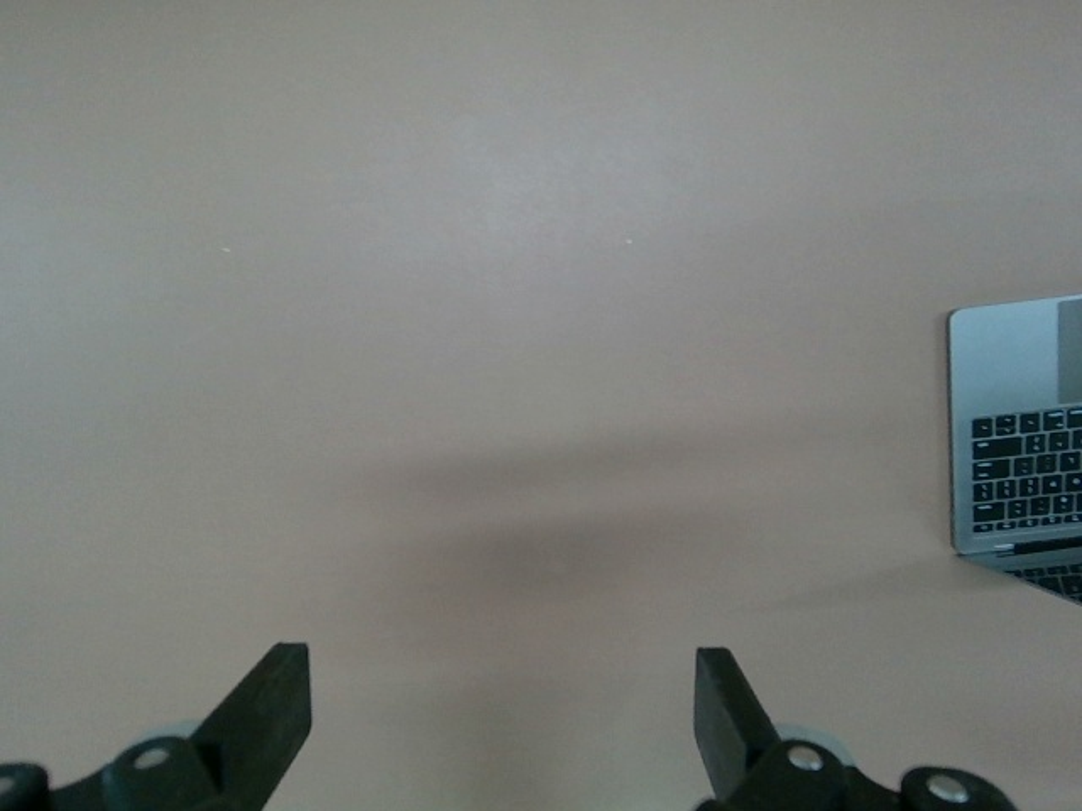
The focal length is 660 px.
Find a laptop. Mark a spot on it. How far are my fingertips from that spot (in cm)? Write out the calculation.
Where the fingertips would meet: at (505, 660), depth ≈ 16.4 cm
Laptop: at (1016, 353), depth ≈ 52.9 cm
Ahead = object depth - fingertip depth = 52.9 - 16.4 = 36.5 cm
Right of the fingertips ≈ 39.4 cm
Down from the fingertips ≈ -11.0 cm
Distance = √(ahead² + right² + down²) = √(36.5² + 39.4² + (-11.0)²) = 54.8 cm
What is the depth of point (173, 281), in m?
0.543
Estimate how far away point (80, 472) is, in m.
0.572
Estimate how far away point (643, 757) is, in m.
0.601
